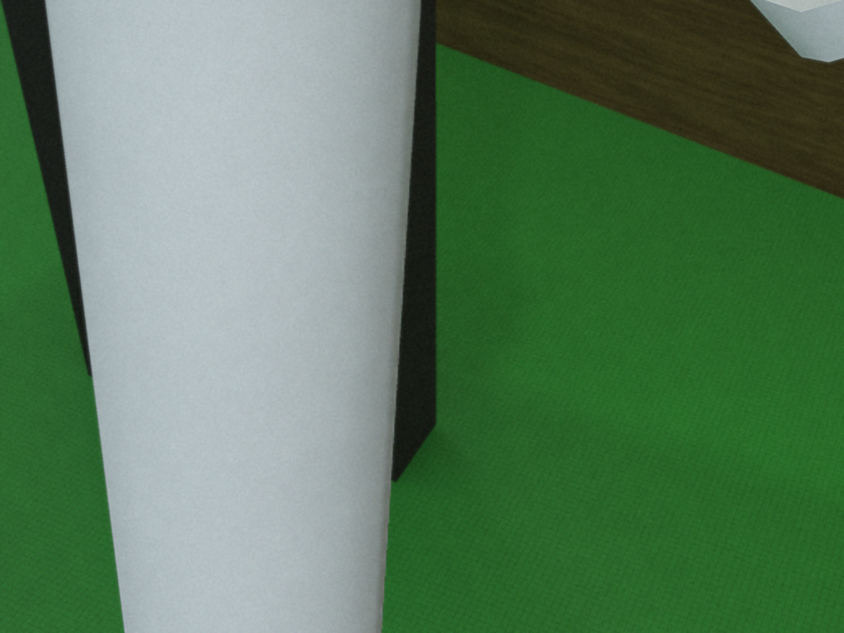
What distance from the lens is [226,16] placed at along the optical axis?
0.587ft

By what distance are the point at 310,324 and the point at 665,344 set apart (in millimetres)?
2205

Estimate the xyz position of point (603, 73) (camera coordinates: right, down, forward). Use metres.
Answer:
(0.449, -0.600, 3.050)

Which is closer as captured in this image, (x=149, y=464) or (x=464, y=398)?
(x=149, y=464)

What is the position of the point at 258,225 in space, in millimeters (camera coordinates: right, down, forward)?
(-27, -15, 200)

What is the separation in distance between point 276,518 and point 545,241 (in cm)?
242.6

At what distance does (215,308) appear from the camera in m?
0.21

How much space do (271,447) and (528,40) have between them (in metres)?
3.04

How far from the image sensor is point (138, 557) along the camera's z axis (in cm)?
25.7

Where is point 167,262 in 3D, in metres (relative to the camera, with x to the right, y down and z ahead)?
(-0.042, -0.009, 0.205)

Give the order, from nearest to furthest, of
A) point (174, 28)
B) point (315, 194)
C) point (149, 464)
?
point (174, 28) → point (315, 194) → point (149, 464)

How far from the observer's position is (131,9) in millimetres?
180

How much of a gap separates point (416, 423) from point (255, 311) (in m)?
1.89

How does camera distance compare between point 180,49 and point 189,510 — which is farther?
point 189,510

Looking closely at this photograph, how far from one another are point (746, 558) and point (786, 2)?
173.4 cm

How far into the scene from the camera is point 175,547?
0.811ft

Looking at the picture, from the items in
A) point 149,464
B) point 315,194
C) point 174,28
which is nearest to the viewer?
point 174,28

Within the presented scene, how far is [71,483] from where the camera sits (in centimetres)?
209.1

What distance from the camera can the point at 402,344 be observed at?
76.16 inches

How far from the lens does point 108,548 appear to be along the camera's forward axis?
6.489ft

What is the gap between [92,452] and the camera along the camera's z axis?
215.0cm

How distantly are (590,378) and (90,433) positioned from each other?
91.2 centimetres

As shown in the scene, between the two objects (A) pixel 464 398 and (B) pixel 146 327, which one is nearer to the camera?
(B) pixel 146 327
